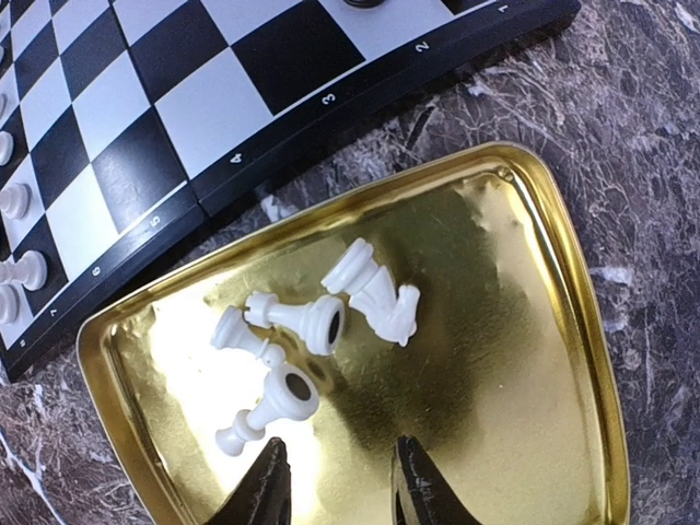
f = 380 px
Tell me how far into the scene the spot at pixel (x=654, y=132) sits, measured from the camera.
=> 98 mm
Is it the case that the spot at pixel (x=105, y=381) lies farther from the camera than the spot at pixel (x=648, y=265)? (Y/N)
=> Y
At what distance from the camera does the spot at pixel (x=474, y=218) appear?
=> 108 mm
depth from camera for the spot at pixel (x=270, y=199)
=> 119 mm
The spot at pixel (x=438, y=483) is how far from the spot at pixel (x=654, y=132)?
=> 137 mm
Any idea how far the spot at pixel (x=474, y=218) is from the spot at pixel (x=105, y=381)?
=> 147 mm
